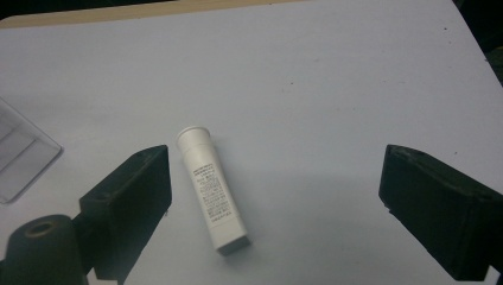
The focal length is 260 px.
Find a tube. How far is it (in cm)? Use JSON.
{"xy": [211, 192], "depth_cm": 15.7}
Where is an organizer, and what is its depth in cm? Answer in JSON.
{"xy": [18, 154], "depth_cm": 24.4}
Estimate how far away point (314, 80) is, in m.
0.23
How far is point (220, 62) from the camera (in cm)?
27.8
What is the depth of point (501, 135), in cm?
17.1
